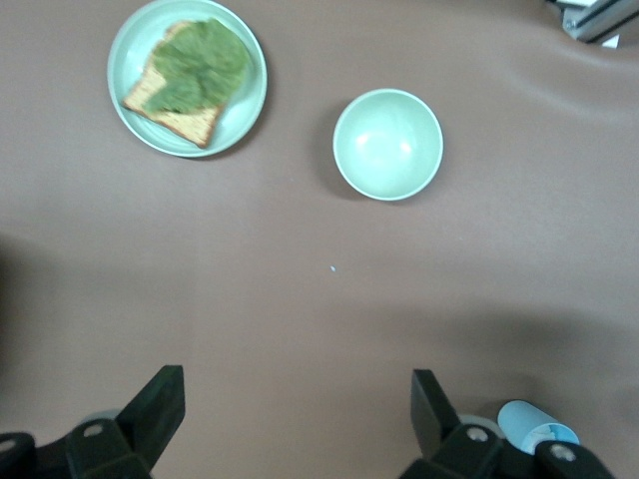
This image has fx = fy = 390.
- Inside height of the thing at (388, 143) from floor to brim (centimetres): 4.2 centimeters
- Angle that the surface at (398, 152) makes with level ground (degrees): 9 deg
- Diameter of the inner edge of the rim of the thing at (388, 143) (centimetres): 12.9 centimeters
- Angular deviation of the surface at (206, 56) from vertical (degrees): 85 deg
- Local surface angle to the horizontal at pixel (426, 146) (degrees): 57 deg
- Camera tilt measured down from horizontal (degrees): 85 deg
